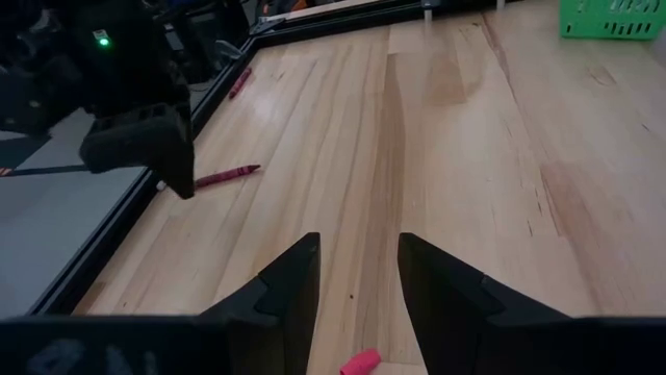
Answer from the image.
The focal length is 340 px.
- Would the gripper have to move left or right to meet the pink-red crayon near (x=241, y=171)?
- Looks like left.
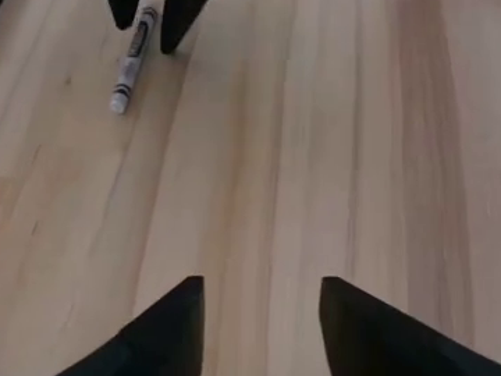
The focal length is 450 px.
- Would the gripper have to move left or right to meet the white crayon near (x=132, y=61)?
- Looks like left.
